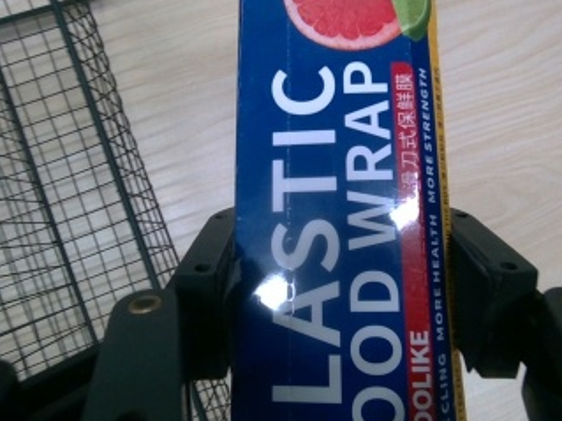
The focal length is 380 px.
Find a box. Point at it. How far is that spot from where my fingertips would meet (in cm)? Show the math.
Where the fingertips would meet: at (332, 235), depth: about 11.4 cm
Box: at (344, 354), depth: about 7.7 cm
Ahead = object depth - fingertip depth = 7.7 - 11.4 = -3.7 cm
Right of the fingertips: about -0.1 cm
Down from the fingertips: about 2.2 cm
Total distance = sqrt(ahead^2 + right^2 + down^2) = sqrt((-3.7)^2 + (-0.1)^2 + 2.2^2) = 4.3 cm
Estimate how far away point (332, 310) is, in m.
0.08
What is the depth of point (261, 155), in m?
0.08
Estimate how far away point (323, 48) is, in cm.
8.8
